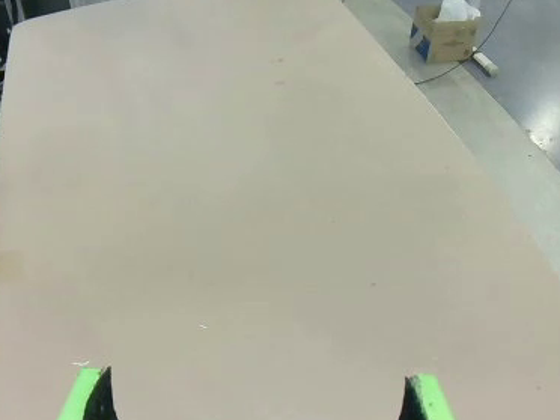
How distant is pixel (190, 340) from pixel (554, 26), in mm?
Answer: My estimate is 3155 mm.
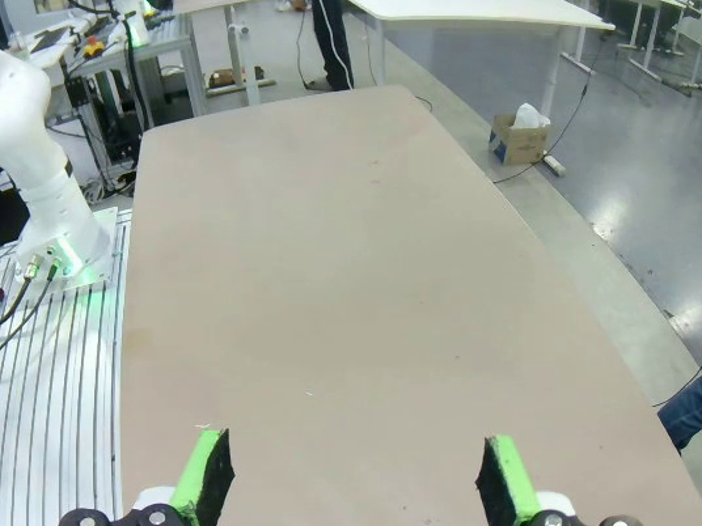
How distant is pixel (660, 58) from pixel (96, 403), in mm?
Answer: My estimate is 5748 mm.
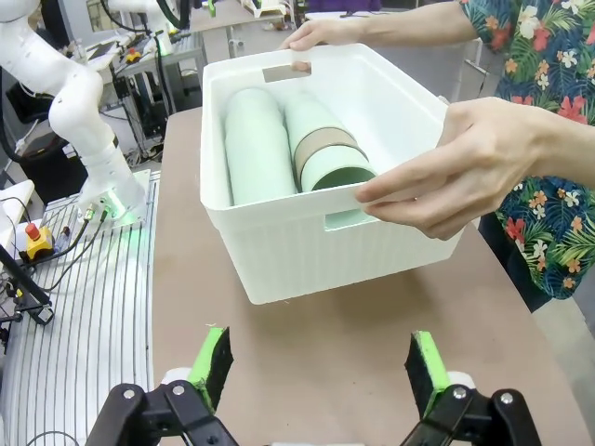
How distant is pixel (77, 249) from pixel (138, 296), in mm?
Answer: My estimate is 296 mm.
